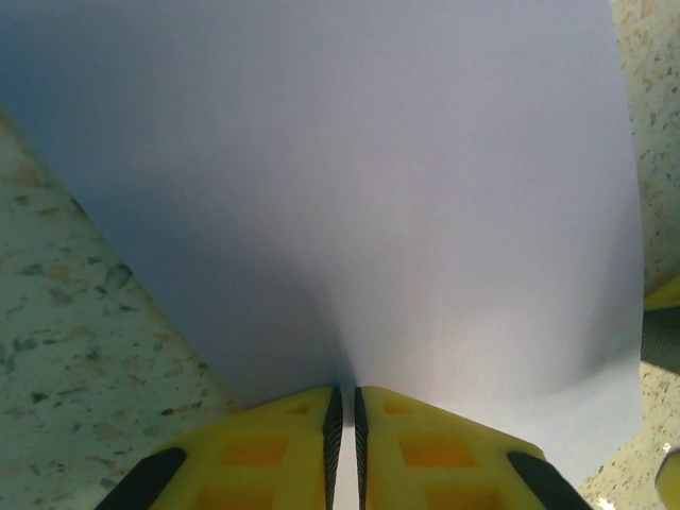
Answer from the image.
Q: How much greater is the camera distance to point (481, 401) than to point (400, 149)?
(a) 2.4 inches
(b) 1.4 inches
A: b
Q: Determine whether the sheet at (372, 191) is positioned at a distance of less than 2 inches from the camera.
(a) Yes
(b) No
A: b
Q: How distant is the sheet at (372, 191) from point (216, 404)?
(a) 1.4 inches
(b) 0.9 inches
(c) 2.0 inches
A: c
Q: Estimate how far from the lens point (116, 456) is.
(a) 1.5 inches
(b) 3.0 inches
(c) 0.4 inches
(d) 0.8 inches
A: b
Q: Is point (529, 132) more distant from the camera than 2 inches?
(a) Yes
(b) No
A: a
